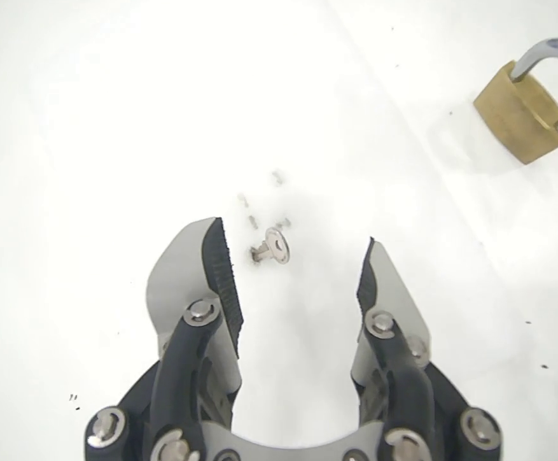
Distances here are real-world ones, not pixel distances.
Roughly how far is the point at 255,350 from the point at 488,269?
0.136m

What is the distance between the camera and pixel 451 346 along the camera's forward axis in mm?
151

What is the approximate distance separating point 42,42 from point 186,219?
0.583 feet

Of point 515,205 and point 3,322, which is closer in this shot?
point 515,205

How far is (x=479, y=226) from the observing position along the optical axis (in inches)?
6.09

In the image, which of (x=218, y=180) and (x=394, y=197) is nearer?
(x=394, y=197)

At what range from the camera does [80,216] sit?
0.201 m

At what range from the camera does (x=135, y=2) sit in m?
0.211

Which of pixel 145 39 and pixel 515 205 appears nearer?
pixel 515 205

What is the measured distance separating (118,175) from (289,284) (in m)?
0.127

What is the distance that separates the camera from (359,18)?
178mm

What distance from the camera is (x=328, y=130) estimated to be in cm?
17.5

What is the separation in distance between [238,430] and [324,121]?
183mm

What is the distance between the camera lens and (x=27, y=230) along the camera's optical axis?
0.686 feet

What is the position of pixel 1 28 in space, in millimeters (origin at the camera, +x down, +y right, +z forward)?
(-157, -216, 237)

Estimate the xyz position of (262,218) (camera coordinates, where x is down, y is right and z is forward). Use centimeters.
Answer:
(-0.7, -0.9, 17.6)

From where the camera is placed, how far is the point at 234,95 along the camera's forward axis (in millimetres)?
188

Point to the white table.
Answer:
(102,70)
